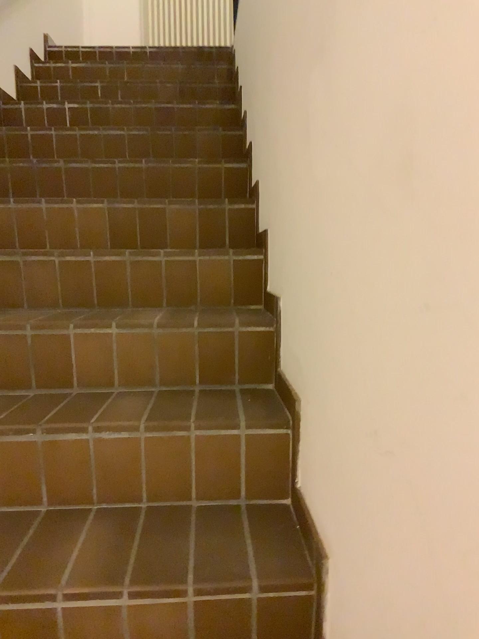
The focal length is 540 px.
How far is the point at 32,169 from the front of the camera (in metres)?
2.17

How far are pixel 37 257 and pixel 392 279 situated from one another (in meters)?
1.33

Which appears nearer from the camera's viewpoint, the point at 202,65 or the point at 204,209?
the point at 204,209

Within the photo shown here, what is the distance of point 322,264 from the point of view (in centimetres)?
90

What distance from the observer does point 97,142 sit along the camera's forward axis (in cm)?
236

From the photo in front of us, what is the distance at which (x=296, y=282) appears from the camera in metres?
1.12

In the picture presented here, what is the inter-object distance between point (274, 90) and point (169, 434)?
97cm

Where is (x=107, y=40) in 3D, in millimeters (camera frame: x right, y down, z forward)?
(-1087, -2258, 4441)

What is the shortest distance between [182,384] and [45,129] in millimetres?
1616

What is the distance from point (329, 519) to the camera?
0.84 meters

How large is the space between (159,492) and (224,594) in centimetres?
31

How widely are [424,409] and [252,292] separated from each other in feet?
3.95

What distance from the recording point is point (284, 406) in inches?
46.4

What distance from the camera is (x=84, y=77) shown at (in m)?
3.01

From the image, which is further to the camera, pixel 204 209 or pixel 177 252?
pixel 204 209

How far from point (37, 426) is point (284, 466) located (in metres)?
0.53

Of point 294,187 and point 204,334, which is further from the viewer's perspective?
point 204,334

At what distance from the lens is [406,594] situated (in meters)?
0.52

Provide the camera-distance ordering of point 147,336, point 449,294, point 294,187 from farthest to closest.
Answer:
point 147,336
point 294,187
point 449,294

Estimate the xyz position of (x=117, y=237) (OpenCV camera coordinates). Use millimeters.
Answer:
(-421, -261, 1860)

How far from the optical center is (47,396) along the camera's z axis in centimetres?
131

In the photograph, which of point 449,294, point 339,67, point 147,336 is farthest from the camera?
point 147,336

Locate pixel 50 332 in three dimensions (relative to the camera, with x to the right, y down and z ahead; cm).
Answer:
(-48, 5, 137)
